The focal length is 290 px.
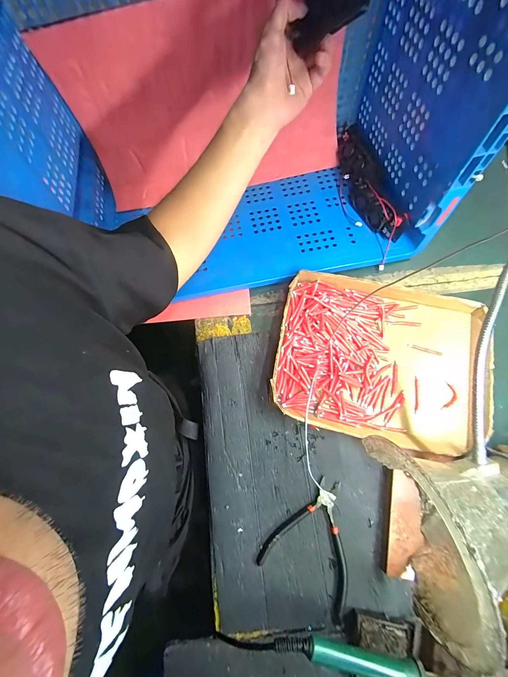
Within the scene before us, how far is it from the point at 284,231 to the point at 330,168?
0.174m

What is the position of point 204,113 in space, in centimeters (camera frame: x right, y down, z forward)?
(-8.5, -38.6, 50.0)

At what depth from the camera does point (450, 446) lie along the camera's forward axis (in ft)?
1.441

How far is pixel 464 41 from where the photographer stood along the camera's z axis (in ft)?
1.063

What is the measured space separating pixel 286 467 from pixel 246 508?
0.265ft

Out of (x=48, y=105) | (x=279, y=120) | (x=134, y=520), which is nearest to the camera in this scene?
(x=134, y=520)

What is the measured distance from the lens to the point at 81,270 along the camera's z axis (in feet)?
0.768

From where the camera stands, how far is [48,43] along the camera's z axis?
401mm

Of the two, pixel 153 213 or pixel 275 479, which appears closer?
pixel 153 213

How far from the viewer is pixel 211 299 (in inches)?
20.40

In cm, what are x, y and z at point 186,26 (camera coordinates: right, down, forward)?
(-9.2, -42.9, 40.1)

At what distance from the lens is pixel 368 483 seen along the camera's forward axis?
0.433 metres

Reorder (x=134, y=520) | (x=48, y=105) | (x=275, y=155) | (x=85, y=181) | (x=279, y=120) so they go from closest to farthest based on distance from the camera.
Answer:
(x=134, y=520)
(x=279, y=120)
(x=48, y=105)
(x=85, y=181)
(x=275, y=155)

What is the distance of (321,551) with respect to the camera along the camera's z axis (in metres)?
0.411

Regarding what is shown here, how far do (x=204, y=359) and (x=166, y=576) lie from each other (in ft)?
1.072

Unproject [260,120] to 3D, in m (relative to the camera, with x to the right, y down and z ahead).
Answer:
(0.008, -0.262, 0.351)

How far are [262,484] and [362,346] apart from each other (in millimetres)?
263

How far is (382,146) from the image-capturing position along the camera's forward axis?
1.682 ft

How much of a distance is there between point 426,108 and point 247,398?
0.482 meters

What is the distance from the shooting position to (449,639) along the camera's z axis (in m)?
0.302

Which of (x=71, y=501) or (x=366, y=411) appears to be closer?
(x=71, y=501)

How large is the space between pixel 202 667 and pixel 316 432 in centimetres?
33.0

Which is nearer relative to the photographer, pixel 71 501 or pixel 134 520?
pixel 71 501
